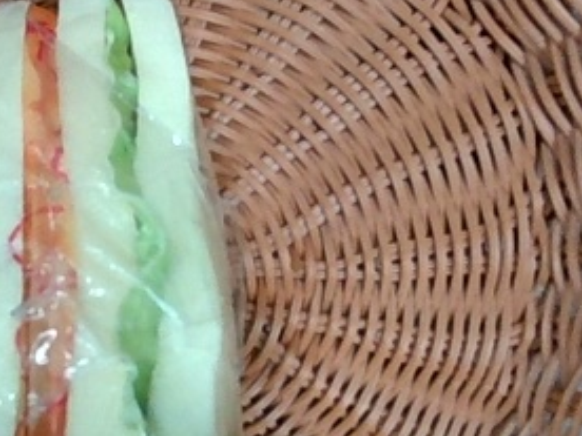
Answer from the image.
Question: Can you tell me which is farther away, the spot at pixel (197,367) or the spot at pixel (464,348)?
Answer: the spot at pixel (464,348)

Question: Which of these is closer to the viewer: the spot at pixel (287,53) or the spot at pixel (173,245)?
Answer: the spot at pixel (173,245)

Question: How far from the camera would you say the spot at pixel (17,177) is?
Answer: roughly 15.3 cm

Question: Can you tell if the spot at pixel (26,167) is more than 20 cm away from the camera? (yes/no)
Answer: no

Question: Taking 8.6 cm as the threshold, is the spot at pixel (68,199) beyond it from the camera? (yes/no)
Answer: yes

